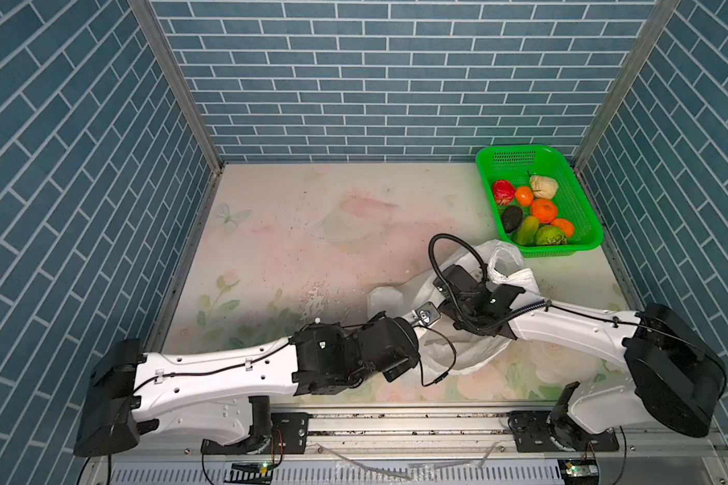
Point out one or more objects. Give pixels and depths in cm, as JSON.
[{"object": "red toy fruit in bag", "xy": [504, 192], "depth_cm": 108.5}, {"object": "green toy fruit in basket", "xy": [546, 234], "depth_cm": 98.6}]
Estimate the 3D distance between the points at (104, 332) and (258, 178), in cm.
58.7
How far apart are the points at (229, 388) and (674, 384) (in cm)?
51.5
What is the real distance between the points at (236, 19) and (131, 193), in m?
0.48
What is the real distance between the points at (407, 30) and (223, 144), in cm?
68.7
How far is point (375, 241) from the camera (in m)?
1.05
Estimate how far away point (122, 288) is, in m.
0.82
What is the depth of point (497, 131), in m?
1.19
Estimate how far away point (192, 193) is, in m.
1.15
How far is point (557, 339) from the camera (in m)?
0.56
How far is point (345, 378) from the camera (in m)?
0.52
